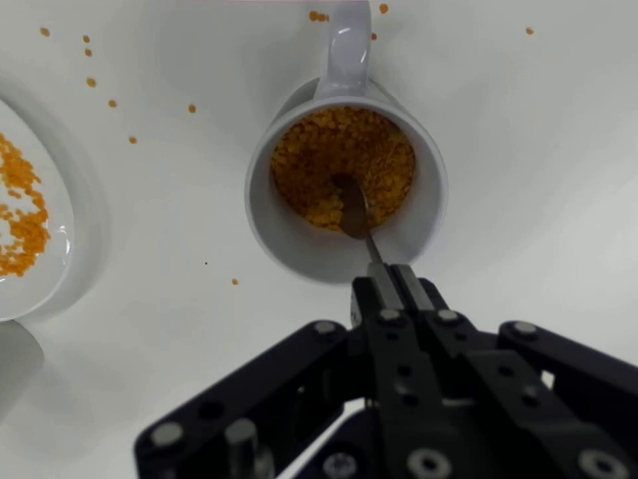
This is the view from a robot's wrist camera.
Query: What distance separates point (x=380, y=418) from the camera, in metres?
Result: The camera is 0.088m from point (x=380, y=418).
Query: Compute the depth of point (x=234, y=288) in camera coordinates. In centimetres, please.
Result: Approximately 34.5cm.
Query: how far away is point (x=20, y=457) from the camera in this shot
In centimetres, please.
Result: It's 43.3cm away.
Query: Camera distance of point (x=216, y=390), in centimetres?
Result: Its depth is about 9.7cm.
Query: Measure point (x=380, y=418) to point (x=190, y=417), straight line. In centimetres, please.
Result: Straight line: 3.5cm.
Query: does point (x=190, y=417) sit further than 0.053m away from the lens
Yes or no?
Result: yes
